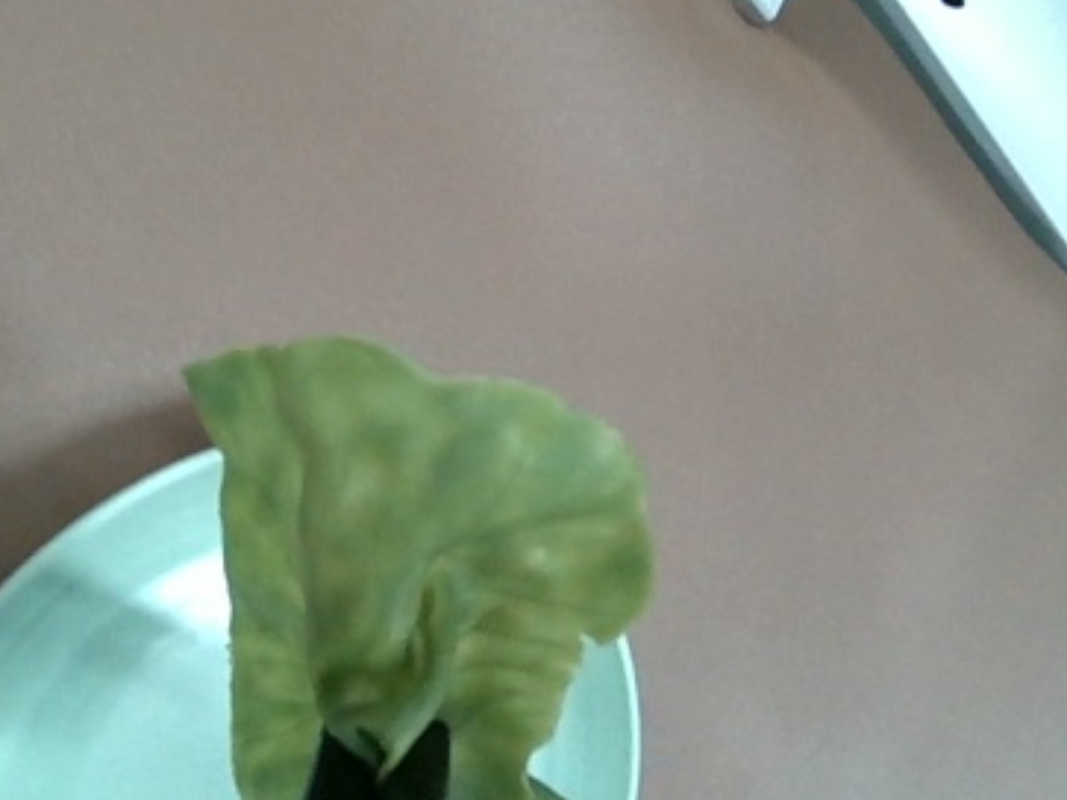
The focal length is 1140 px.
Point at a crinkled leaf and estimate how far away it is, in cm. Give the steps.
Location: (418, 557)
Endpoints: (230, 656), (644, 605)
Size in pixels = sqrt((644 - 230)^2 + (656 - 605)^2) = 417 px
True size: about 5.5 cm
Depth = focal length * true size / size in pixels = 1140 * 5.5 / 417 = 15.0 cm
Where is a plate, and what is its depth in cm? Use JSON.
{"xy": [66, 704], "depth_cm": 23.8}
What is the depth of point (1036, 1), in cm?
42.6
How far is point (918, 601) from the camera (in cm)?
42.2
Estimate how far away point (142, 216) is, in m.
0.25
